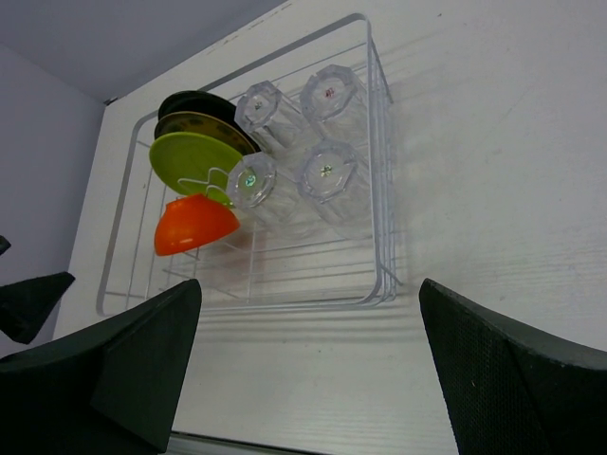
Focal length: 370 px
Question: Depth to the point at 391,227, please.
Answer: Depth: 41.6 cm.

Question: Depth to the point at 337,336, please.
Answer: Depth: 41.5 cm.

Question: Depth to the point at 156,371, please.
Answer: Depth: 10.9 cm.

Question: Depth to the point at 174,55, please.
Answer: Depth: 83.6 cm.

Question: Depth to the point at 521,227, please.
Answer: Depth: 34.9 cm.

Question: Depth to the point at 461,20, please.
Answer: Depth: 45.1 cm.

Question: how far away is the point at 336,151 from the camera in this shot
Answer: The point at 336,151 sits about 35.8 cm away.

